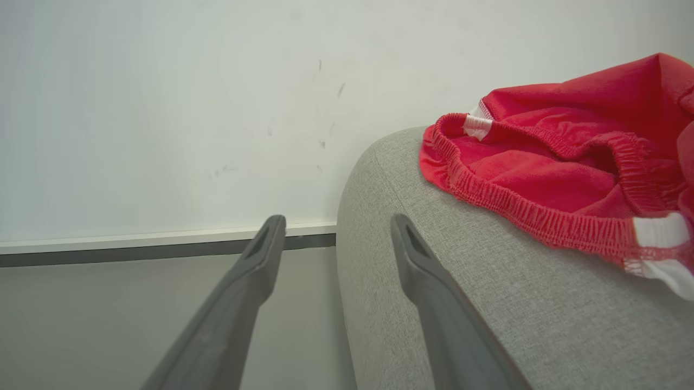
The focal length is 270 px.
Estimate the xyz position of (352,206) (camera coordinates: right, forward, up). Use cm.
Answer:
(0.5, 30.1, 0.9)

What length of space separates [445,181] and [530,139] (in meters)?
0.076

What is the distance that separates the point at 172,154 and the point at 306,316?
0.368 meters

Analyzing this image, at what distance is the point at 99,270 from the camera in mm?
543

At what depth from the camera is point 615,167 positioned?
0.528 ft

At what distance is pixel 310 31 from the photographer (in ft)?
1.220

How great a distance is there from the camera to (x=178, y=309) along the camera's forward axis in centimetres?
48.7

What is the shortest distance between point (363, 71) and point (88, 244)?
62.9 centimetres

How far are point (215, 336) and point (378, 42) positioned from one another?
44.0 centimetres

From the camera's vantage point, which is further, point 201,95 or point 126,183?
point 126,183

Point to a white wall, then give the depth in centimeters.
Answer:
(163, 109), 40.4 centimeters

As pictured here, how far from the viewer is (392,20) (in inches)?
14.80

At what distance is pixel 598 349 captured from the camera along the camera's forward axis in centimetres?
10.5

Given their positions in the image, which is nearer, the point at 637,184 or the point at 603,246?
the point at 603,246

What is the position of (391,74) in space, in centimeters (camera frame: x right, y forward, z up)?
(6.9, 41.8, 22.1)

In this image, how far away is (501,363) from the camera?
0.054 meters

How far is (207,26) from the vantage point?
353 millimetres

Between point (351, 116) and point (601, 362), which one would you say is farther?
point (351, 116)
